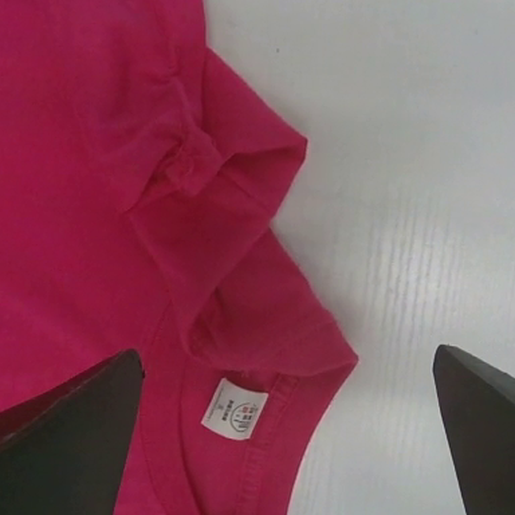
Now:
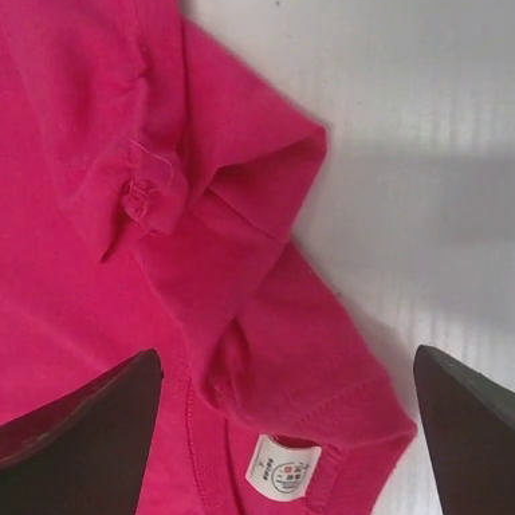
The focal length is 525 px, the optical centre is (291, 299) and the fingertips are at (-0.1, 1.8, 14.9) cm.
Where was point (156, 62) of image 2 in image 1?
[183, 68]
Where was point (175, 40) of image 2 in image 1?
[199, 55]
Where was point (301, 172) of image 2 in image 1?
[289, 168]
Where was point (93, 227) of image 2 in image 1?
[131, 180]
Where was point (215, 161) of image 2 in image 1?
[230, 148]
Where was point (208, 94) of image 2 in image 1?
[222, 100]
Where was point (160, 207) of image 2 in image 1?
[200, 171]
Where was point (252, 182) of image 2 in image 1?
[254, 169]
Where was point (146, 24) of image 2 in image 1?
[182, 38]
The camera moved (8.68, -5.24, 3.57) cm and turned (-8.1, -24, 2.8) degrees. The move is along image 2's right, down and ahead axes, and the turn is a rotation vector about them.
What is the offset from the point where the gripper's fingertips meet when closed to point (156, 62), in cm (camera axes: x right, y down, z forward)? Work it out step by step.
In image 1: (183, 68)
Lens distortion: small
Without the rotation = (183, 68) rotated by (8.1, 24, -2.8) degrees = (393, -27)
Disparity in x = 393 − 156 = 237 px
Pixels from centre = 393 − 291 = 102 px
Depth = (focal length × move right − pixels from centre × move ahead) ÷ disparity = (525 × 8.68 − 102 × 3.57) ÷ 237 = (4557 − 364.14) ÷ 237 = 4192.86 ÷ 237 = 17.7 cm
Right of the camera = (x − centre x) × depth ÷ focal length = (156 − 291) × 17.7 ÷ 525 = -4.6 cm
Down from the camera = (y − centre y) × depth ÷ focal length = (62 − 299) × 17.7 ÷ 525 = -8.0 cm
From the fingertips = (right, down, depth) − fingertips = (-4.6, -8.0, 17.7) − (-0.1, 1.8, 14.9) = (-4.5, -9.8, 2.8) cm
Is that point where the fingertips would close? no
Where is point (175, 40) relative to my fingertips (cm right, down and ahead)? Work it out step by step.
In image 1: (199, 55)
Lens distortion: small
Without the rotation = (199, 55) rotated by (8.1, 24, -2.8) degrees = (409, -47)
Disparity in x = 409 − 175 = 234 px
Pixels from centre = 409 − 291 = 118 px
Depth = (focal length × move right − pixels from centre × move ahead) ÷ disparity = (525 × 8.68 − 118 × 3.57) ÷ 234 = (4557 − 421.26) ÷ 234 = 4135.74 ÷ 234 = 17.7 cm
Right of the camera = (x − centre x) × depth ÷ focal length = (175 − 291) × 17.7 ÷ 525 = -3.9 cm
Down from the camera = (y − centre y) × depth ÷ focal length = (40 − 299) × 17.7 ÷ 525 = -8.7 cm
From the fingertips = (right, down, depth) − fingertips = (-3.9, -8.7, 17.7) − (-0.1, 1.8, 14.9) = (-3.8, -10.5, 2.8) cm
Is that point where the fingertips would close? no
